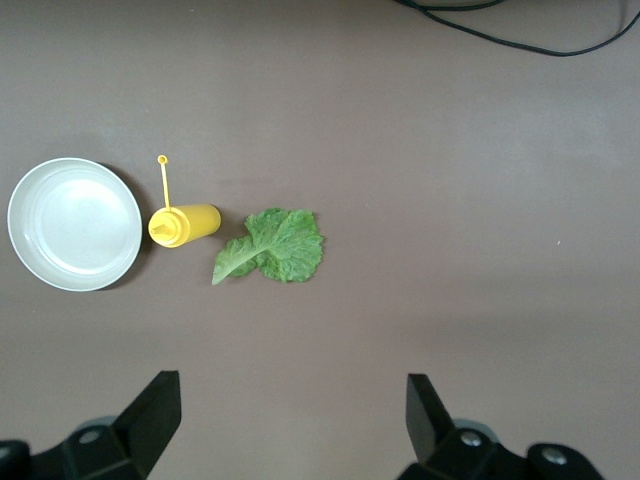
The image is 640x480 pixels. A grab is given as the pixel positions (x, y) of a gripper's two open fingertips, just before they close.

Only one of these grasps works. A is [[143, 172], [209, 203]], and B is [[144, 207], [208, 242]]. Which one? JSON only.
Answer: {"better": "B", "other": "misses"}

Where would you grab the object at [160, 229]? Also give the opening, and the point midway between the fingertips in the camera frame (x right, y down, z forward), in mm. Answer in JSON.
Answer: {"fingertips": [[170, 197], [183, 253]], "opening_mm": 69, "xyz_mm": [-175, -19, 464]}

